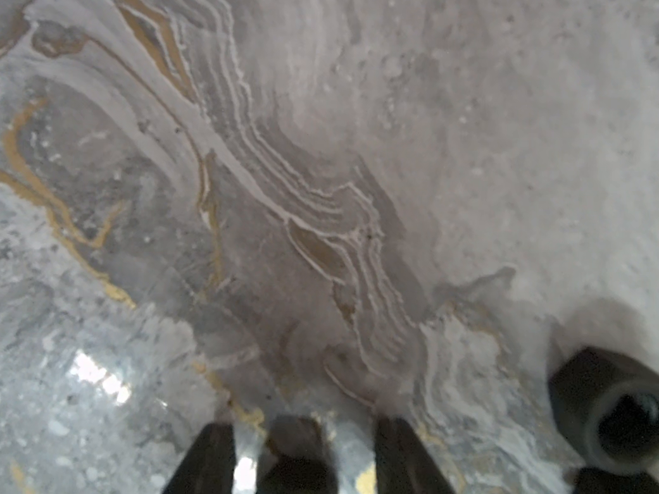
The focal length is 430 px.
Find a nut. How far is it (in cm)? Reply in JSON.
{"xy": [613, 400], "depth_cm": 8.6}
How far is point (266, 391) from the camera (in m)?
0.094
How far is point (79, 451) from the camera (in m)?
0.094
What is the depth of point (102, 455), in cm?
9.4
